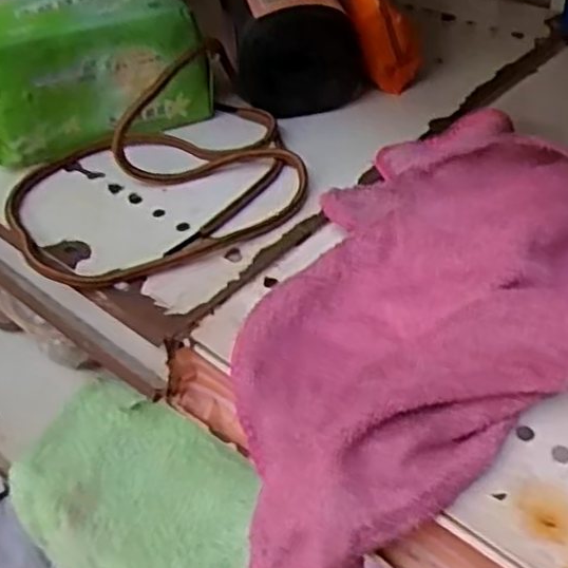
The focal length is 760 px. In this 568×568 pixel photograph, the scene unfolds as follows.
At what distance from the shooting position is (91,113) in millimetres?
380

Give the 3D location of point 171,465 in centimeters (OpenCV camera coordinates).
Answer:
(-8.6, 13.9, 59.9)

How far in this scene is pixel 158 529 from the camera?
566 mm

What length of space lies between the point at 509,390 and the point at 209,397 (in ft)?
0.38

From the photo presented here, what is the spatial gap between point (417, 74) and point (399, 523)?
0.27 m

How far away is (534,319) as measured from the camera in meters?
0.25

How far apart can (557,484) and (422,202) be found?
121 millimetres

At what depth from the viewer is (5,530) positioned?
79.4cm

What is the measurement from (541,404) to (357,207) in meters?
0.11

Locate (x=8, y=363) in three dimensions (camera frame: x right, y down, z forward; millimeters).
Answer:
(-255, 73, 725)

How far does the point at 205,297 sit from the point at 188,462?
0.33 m

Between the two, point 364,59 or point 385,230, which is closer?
point 385,230

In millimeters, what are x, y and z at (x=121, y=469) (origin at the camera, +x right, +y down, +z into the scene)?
(-123, 141, 597)

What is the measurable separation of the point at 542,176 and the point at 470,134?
0.06 m

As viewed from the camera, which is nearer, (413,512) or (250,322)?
(413,512)

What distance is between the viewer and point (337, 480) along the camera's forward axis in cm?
22.4

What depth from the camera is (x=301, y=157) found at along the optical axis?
14.14 inches

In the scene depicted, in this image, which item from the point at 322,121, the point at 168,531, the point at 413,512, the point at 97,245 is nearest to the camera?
the point at 413,512

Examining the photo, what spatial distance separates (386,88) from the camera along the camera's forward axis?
40.6 cm

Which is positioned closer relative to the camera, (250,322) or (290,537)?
(290,537)

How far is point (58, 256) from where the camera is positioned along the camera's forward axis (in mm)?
327

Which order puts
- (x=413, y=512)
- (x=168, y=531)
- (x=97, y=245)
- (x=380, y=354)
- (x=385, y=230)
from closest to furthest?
(x=413, y=512) < (x=380, y=354) < (x=385, y=230) < (x=97, y=245) < (x=168, y=531)

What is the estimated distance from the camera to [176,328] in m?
0.29
